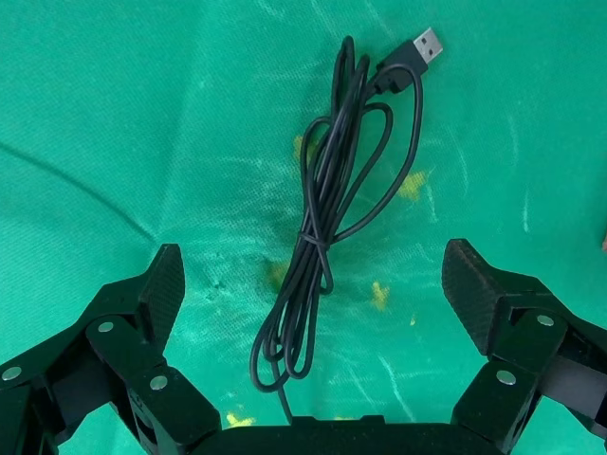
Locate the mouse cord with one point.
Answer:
(336, 191)

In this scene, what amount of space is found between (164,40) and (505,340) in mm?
157

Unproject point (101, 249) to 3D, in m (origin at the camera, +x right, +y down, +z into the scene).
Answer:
(-0.087, 0.010, 0.175)

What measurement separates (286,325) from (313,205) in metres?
0.053

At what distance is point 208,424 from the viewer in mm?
70

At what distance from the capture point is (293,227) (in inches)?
7.64

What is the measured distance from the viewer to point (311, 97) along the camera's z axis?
0.595ft

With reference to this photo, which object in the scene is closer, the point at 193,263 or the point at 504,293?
the point at 504,293

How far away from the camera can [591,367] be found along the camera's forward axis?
96 mm

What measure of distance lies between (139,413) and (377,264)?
0.491ft

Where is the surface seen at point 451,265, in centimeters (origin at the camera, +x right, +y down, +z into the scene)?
(5.2, 1.3, 14.6)

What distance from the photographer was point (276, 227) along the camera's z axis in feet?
0.630

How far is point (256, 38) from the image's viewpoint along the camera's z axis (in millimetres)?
170

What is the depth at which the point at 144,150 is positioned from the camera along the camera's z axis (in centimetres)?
16.9

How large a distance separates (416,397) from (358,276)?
0.285 feet

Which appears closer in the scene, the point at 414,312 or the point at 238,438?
the point at 238,438

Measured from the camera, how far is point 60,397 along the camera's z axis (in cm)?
8.9
